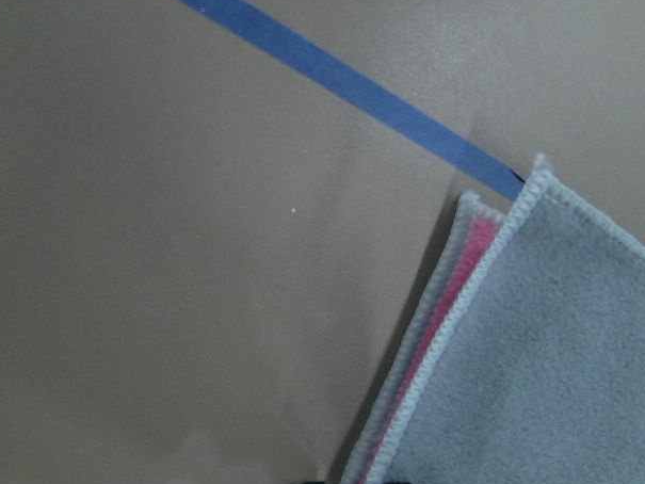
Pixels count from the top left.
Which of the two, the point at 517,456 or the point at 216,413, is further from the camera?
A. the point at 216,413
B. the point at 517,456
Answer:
B
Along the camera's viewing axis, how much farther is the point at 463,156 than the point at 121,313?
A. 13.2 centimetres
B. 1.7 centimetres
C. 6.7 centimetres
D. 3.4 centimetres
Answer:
D
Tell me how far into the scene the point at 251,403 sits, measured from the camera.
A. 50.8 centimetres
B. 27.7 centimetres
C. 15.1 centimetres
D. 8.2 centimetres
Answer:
C
